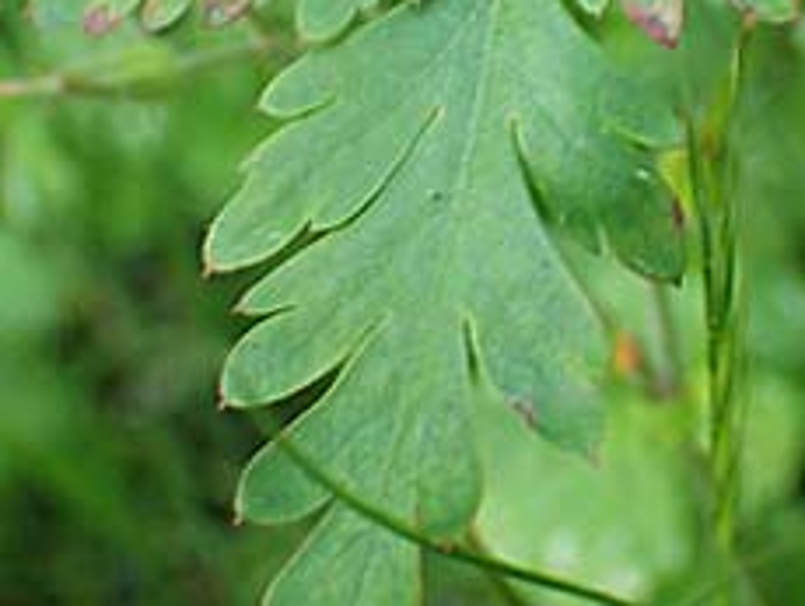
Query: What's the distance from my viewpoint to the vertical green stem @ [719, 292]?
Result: 30.0 centimeters.
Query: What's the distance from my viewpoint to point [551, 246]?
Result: 29.4 centimeters.
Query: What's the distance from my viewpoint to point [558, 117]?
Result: 29.8 centimeters.
